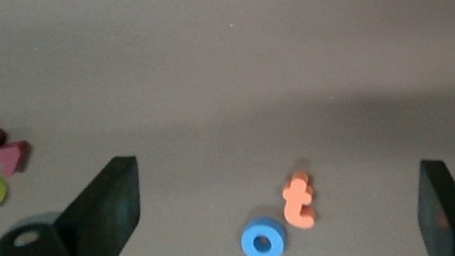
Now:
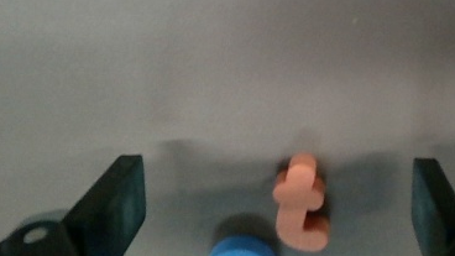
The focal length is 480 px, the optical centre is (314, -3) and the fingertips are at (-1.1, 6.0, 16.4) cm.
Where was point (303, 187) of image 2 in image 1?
[300, 191]
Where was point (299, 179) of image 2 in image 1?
[298, 187]
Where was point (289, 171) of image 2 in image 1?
[292, 182]
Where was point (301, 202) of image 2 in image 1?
[298, 199]
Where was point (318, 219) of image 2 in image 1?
[309, 209]
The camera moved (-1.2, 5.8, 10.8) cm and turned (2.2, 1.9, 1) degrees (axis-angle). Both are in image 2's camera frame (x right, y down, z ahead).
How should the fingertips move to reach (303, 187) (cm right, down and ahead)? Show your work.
Same point in image 1: (300, 191)
Lens distortion: small, but the point shifts too little to triangulate reliably
Depth by eye ~ 15.6 cm
Right of the camera = (x - centre x) * depth / focal length = (303 - 314) * 15.6 / 480 = -0.4 cm
Down from the camera = (y - centre y) * depth / focal length = (187 - (-3)) * 15.6 / 480 = 6.2 cm
Offset = (right, down, depth) - fingertips = (-0.4, 6.2, 15.6) - (-1.1, 6.0, 16.4) = (0.7, 0.2, -0.8) cm
Is that point where the fingertips would close? yes
